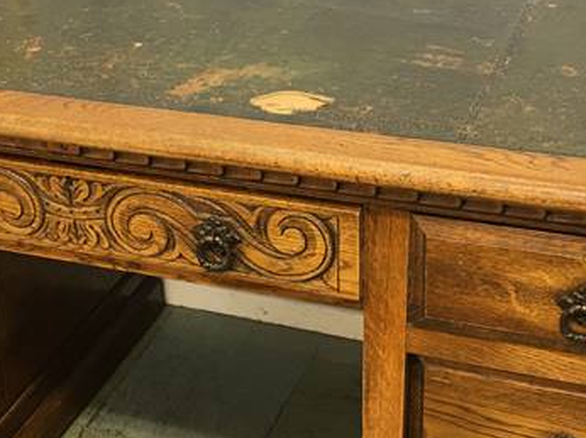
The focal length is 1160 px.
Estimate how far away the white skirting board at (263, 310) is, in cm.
217.6
